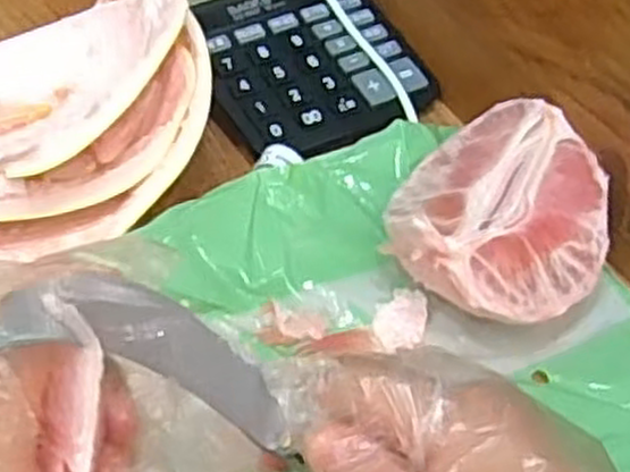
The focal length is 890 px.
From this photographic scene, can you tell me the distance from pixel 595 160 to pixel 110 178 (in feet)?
0.73

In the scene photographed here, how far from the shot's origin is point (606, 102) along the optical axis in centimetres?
40.0

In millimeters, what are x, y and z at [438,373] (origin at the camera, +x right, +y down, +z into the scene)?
(34, 38, 243)

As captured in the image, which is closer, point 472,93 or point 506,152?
point 506,152

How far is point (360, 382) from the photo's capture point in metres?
0.24

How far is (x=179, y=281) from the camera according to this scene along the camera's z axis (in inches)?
15.62

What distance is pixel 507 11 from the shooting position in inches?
17.09

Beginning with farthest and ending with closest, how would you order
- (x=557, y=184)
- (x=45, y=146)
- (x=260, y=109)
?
(x=260, y=109)
(x=557, y=184)
(x=45, y=146)

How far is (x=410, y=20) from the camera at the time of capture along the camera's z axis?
20.24 inches

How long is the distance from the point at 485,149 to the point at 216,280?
14.1 centimetres

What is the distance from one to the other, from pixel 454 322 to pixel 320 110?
141mm

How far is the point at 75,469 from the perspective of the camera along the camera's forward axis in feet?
0.71

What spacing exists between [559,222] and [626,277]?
6.1 centimetres

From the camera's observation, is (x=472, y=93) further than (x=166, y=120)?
Yes

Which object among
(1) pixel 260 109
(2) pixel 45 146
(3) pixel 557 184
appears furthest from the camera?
(1) pixel 260 109

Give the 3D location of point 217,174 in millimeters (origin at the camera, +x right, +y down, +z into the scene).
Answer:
(-51, -32, 461)

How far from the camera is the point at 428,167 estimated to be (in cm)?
43.0

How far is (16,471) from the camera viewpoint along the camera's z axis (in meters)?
0.21

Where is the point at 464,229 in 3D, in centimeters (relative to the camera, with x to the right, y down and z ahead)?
(6.4, -0.3, 37.8)

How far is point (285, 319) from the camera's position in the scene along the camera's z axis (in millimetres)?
398

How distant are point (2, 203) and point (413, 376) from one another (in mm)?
213

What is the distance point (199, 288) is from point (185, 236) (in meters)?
0.03

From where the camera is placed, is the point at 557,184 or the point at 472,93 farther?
the point at 472,93
